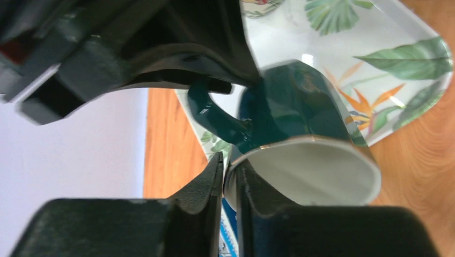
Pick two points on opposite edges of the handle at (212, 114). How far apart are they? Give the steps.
True span ≈ 4.0 cm
Edges: (190, 87), (237, 144)
Apparent span = √((237 − 190)² + (144 − 87)²) = 74 px
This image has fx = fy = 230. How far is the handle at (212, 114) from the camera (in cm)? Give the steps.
Distance from the camera = focal length × true span / apparent span = 230 × 4.0 / 74 = 12.4 cm
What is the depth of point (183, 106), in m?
0.432
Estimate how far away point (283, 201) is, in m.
0.077
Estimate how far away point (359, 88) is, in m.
0.230
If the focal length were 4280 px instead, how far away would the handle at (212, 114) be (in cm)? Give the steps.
Distance from the camera = focal length × true span / apparent span = 4280 × 4.0 / 74 = 231.4 cm
